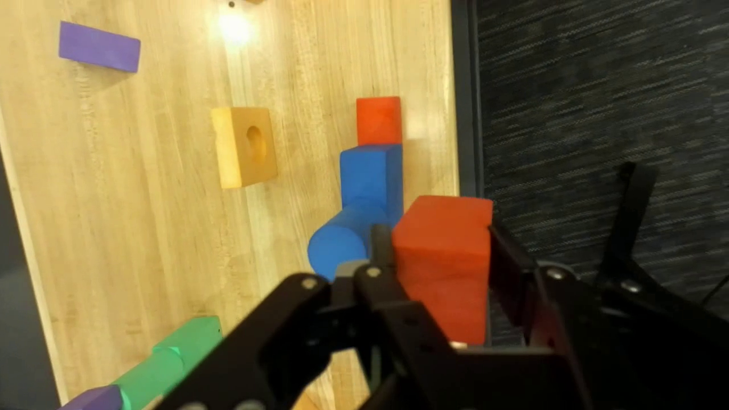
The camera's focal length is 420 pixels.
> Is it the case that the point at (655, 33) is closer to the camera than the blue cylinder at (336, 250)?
no
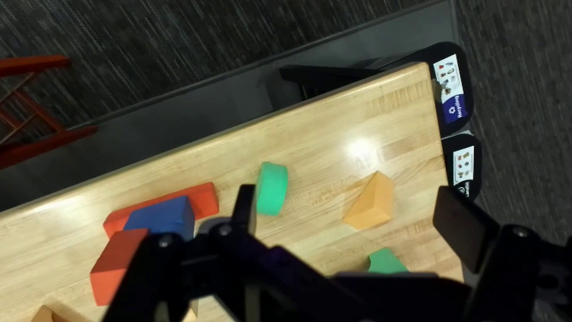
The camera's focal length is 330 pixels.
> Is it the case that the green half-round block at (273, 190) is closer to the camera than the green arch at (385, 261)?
yes
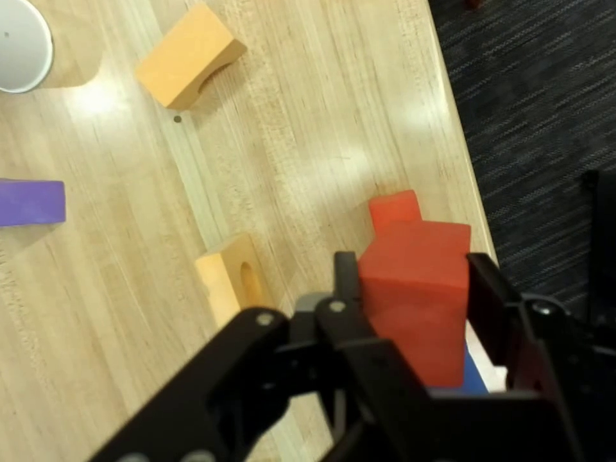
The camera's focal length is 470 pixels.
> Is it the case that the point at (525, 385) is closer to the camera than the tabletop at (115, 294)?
yes
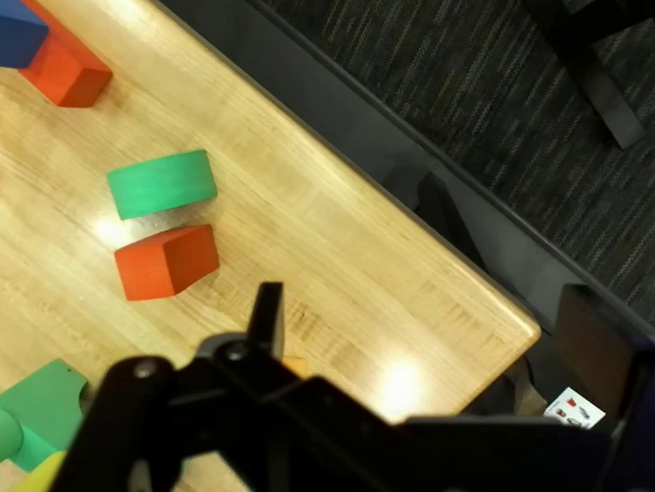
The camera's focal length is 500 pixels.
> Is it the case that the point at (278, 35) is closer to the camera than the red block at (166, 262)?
no
